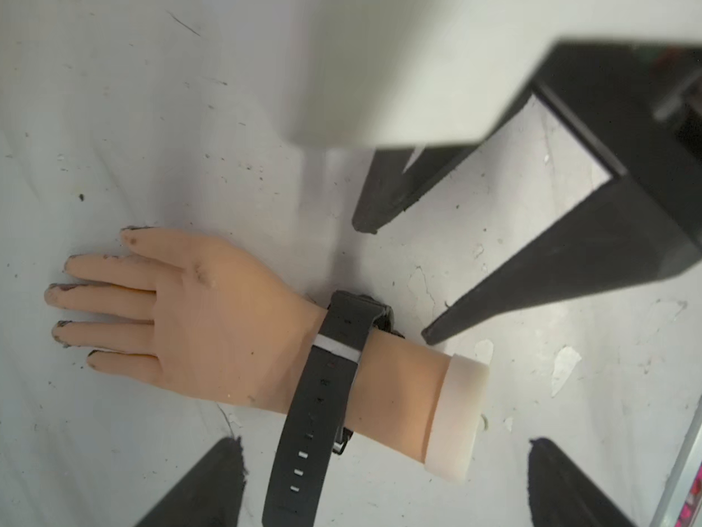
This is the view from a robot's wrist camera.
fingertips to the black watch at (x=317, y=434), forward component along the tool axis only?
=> 0.041m
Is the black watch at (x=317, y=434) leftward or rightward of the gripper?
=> Left
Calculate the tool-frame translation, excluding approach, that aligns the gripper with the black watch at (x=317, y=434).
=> Left 0.029m and down 0.044m
